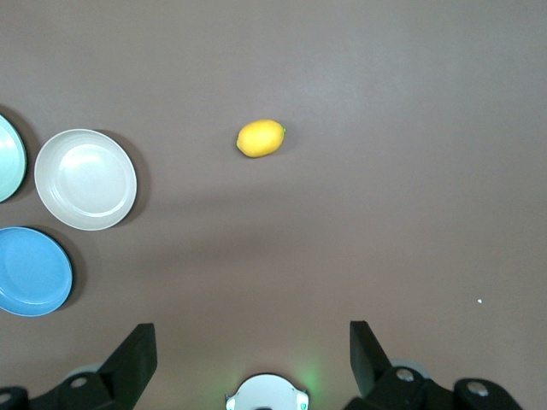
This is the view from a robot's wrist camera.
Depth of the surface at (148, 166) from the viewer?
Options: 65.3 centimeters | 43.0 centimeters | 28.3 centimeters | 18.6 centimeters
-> 65.3 centimeters
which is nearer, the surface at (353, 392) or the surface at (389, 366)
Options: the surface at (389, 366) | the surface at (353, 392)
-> the surface at (389, 366)
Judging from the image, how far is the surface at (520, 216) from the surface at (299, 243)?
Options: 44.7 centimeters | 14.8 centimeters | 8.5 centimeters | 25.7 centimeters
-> 44.7 centimeters
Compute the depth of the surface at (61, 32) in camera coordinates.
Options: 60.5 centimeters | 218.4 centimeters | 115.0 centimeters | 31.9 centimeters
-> 60.5 centimeters
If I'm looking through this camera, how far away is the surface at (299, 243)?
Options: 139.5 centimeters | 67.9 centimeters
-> 67.9 centimeters
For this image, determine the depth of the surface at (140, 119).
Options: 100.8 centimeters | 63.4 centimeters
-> 63.4 centimeters
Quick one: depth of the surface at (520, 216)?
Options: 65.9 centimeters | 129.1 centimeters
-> 65.9 centimeters
